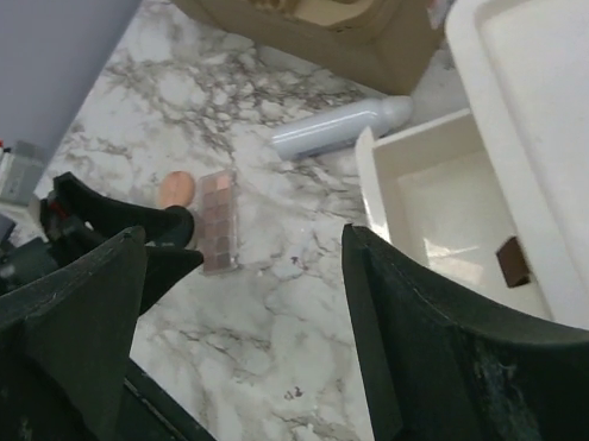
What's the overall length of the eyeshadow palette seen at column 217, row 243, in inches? 5
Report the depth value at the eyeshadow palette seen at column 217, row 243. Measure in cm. 58
